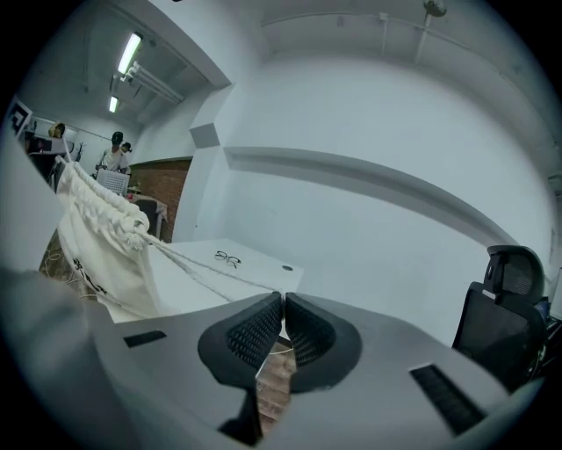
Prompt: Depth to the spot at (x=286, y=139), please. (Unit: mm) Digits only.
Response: 853

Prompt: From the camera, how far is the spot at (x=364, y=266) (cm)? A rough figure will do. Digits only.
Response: 79

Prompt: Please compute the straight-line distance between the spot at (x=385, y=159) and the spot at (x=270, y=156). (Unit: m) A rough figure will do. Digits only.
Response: 0.85

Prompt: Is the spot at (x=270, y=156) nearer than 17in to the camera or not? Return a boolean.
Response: False

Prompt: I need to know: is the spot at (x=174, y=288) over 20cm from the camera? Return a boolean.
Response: True

